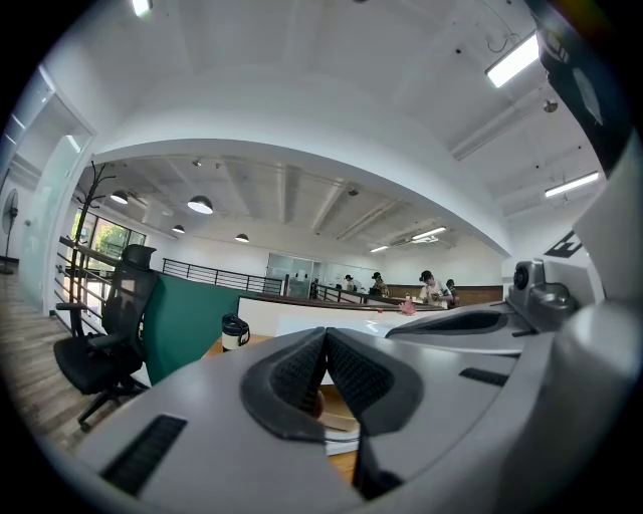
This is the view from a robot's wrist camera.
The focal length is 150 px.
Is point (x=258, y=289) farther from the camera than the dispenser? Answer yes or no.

Not in view

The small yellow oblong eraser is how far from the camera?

Not in this picture

